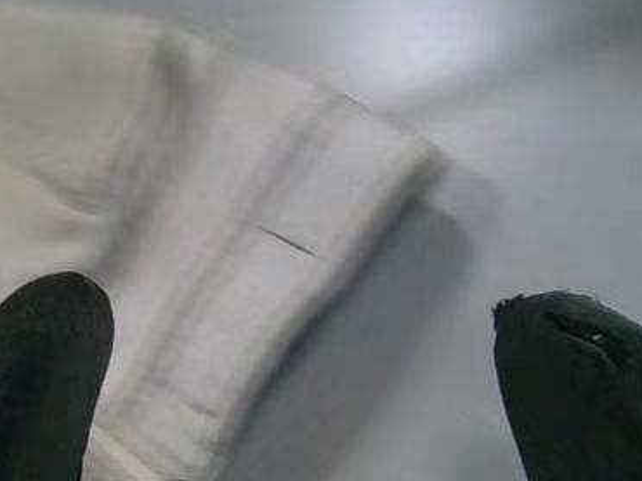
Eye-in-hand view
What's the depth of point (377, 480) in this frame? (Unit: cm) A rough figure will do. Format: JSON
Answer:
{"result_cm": 15}
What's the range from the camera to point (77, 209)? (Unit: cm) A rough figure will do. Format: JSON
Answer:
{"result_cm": 20}
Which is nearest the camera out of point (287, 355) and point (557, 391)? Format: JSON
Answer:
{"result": "point (557, 391)"}
